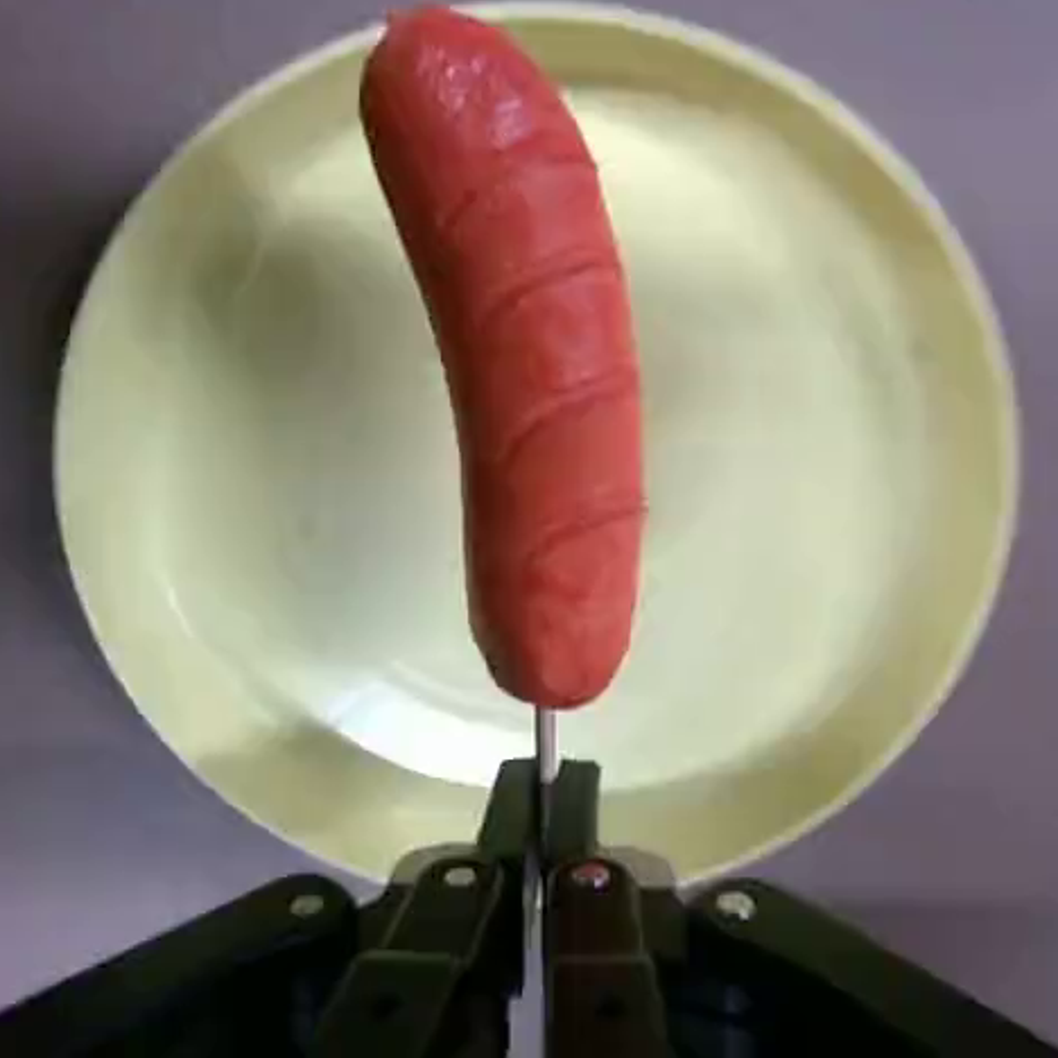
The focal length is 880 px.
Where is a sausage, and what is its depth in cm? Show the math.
Pixel: (482, 154)
Opposite edges: (443, 368), (628, 328)
Span in the image = √((628 - 443)² + (368 - 328)²) = 189 px
True span ≈ 2.5 cm
Distance = focal length × true span / span in the image = 880 × 2.5 / 189 = 11.6 cm
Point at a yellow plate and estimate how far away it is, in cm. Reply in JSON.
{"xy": [261, 482], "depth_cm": 17.9}
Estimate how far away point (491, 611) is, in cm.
12.0
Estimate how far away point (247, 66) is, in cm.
15.1
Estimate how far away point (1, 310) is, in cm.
16.5
